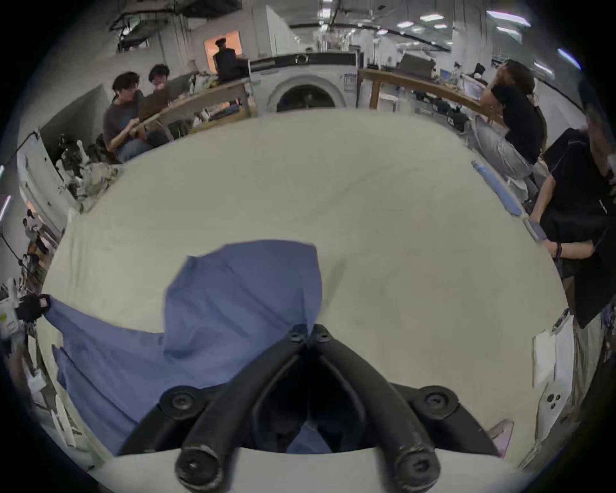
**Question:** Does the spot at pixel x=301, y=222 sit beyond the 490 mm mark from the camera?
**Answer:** No

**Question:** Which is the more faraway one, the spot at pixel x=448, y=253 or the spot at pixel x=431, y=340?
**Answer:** spot at pixel x=448, y=253

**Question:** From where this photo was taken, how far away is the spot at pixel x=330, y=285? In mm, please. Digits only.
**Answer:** 186

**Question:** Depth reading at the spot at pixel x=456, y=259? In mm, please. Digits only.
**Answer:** 191

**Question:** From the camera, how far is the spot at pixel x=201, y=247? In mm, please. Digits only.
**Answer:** 226

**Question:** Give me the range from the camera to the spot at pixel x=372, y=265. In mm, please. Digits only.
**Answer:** 196

